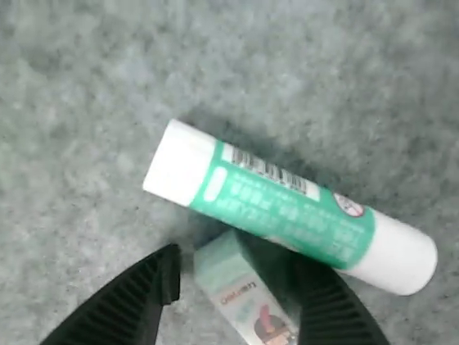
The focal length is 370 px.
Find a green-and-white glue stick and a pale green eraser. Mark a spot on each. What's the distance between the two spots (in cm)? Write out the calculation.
Green-and-white glue stick: pixel (290, 206), depth ≈ 10.0 cm
Pale green eraser: pixel (246, 310), depth ≈ 11.5 cm
Offset across the image ≈ 3.4 cm
Depth offset = 11.5 − 10.0 = 1.5 cm
Distance = √(offset across the image² + depth offset²) = √(3.4² + 1.5²) = 3.7 cm
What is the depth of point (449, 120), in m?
0.11
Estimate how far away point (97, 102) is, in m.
0.11
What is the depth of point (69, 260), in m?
0.13
